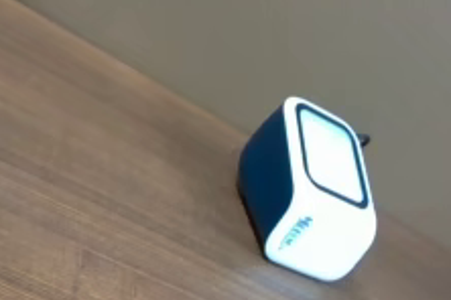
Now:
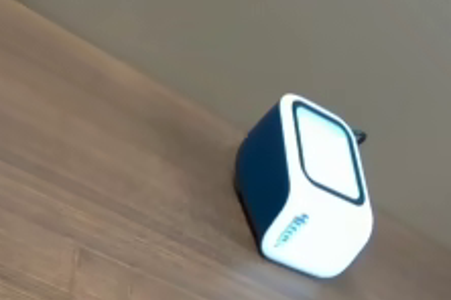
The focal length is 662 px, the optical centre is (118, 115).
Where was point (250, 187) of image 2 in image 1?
[254, 190]
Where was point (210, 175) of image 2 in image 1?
[213, 177]
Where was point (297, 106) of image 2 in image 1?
[301, 109]
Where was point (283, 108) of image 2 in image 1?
[287, 111]
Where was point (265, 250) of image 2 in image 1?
[268, 253]
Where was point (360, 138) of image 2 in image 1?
[364, 141]
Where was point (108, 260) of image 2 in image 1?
[112, 262]
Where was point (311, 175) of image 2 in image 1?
[315, 178]
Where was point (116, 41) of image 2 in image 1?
[120, 43]
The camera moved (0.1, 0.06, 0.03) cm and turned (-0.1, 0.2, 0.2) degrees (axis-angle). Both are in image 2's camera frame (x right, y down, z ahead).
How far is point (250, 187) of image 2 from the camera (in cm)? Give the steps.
In image 1: (254, 190)
Lens distortion: small
Corrected for the turn = (254, 190) rotated by (0.1, -0.2, -0.2) degrees = (252, 188)
Disparity in x = 252 - 250 = 2 px, too small to triangulate
Depth by eye ≈ 53.8 cm
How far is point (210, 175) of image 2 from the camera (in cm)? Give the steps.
In image 1: (213, 177)
Lens distortion: small
Corrected for the turn = (213, 177) rotated by (0.1, -0.2, -0.2) degrees = (211, 175)
Disparity in x = 211 - 210 = 1 px, too small to triangulate
Depth by eye ≈ 55.8 cm
